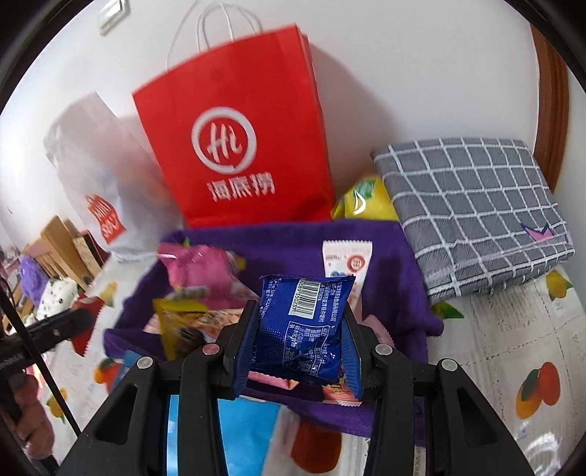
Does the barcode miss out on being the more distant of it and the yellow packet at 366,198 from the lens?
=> Yes
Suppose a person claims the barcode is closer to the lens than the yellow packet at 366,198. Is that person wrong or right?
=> Right
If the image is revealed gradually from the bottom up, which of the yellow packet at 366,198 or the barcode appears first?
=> The barcode
